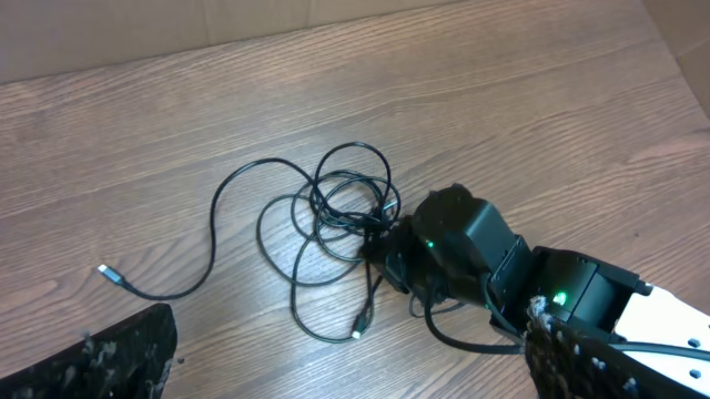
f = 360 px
Depth-wise, of the spot at pixel (662, 150) and the spot at pixel (312, 278), the nearer is the spot at pixel (312, 278).
Depth-wise, of the spot at pixel (300, 60) and the spot at pixel (220, 241), the nearer is the spot at pixel (220, 241).
The spot at pixel (146, 229) appears at a camera distance of 0.444 meters.
Looking through the camera, the spot at pixel (326, 270) is about 0.483 meters away.
As far as I can tell, the spot at pixel (51, 89) is 0.456 meters from the camera.
In the real scene, the spot at pixel (326, 270) and the spot at pixel (300, 60) are separated by 0.318 meters, point to point.
